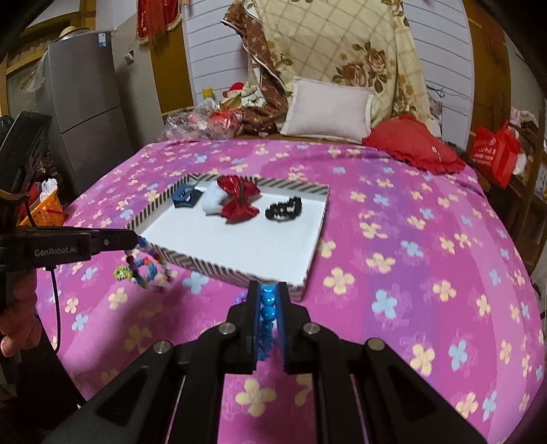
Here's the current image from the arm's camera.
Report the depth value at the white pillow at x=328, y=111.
79.3 cm
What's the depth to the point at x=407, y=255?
27.0 cm
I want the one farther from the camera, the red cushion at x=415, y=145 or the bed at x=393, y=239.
the red cushion
